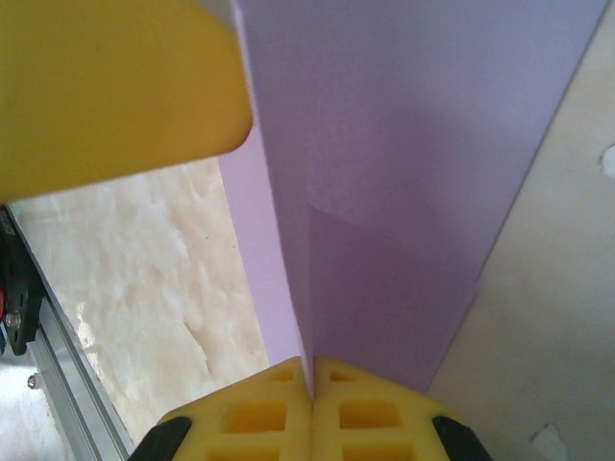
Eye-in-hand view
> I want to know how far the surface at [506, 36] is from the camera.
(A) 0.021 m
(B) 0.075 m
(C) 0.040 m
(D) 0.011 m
B
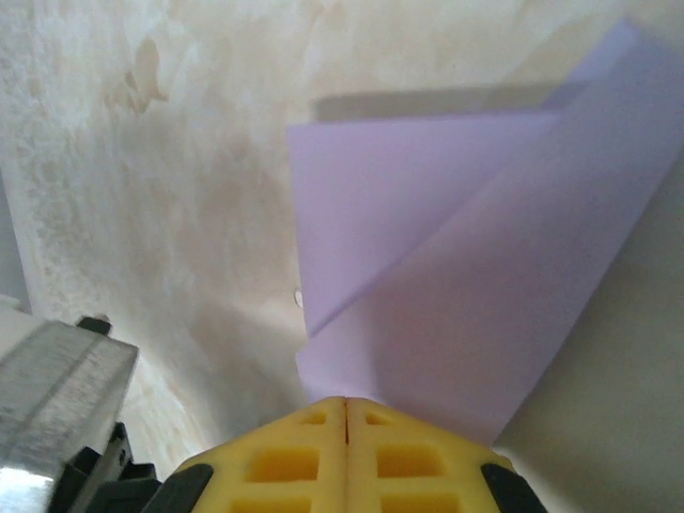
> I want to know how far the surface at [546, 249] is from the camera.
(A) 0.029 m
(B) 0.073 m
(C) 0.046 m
B
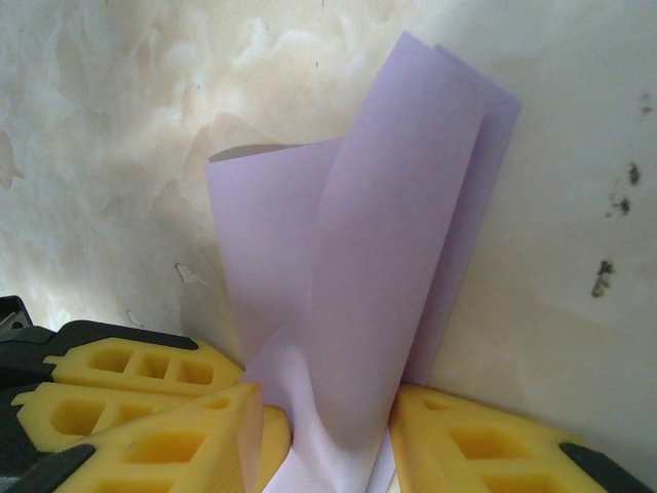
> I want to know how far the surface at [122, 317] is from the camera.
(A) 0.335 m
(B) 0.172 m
B
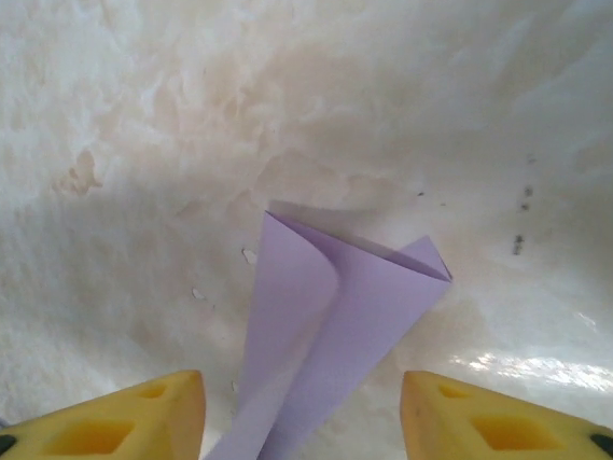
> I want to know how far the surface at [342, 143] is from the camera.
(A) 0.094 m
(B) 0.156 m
B
